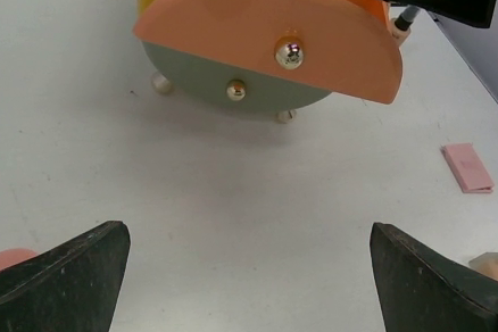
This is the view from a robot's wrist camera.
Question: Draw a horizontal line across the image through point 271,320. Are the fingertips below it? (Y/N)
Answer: N.

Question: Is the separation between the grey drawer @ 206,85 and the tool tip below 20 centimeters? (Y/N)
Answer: N.

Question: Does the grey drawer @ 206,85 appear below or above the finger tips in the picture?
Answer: Above.

